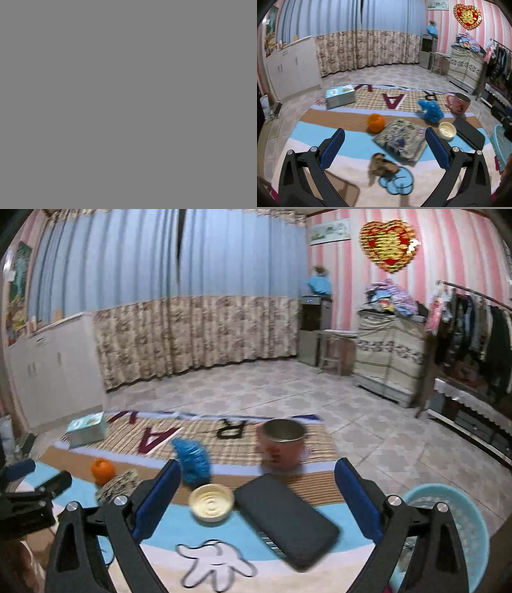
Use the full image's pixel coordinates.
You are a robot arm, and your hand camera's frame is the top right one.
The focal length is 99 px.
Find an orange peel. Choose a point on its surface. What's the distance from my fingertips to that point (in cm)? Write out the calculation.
Where the fingertips would meet: pixel (384, 126), depth ~ 13.1 cm
Orange peel: pixel (376, 122), depth ~ 24.0 cm
Forward = object depth - fingertip depth = 24.0 - 13.1 = 10.9 cm
Right of the fingertips ~ -2.0 cm
Down from the fingertips ~ 1.9 cm
Total distance = sqrt(forward**2 + right**2 + down**2) = sqrt(10.9**2 + (-2.0)**2 + 1.9**2) = 11.2 cm
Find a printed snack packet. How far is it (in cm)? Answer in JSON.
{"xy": [400, 141], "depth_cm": 20.9}
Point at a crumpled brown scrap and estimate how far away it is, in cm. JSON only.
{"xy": [382, 165], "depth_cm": 14.8}
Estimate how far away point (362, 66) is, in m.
2.23
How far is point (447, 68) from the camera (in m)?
2.12
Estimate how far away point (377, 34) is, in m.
1.95
